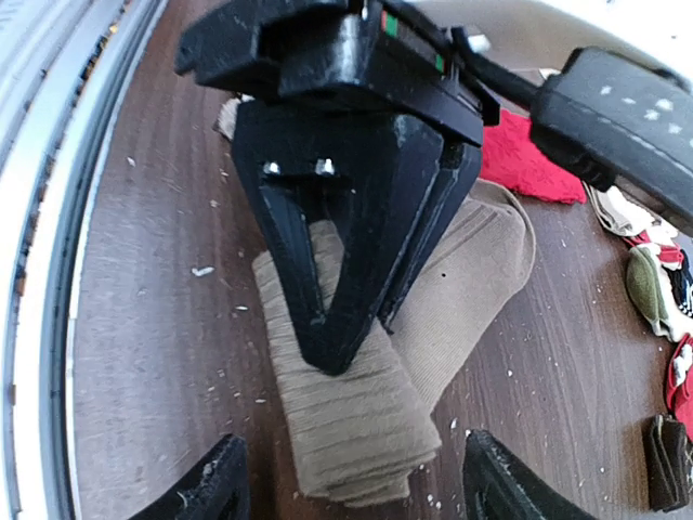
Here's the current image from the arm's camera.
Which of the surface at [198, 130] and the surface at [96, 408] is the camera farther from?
The surface at [198, 130].
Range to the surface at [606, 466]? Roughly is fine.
172 millimetres.
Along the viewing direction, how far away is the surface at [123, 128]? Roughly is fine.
148 millimetres.
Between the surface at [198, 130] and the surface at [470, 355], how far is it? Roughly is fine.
172 millimetres.
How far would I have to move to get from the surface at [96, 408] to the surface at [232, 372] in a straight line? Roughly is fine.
54 millimetres.
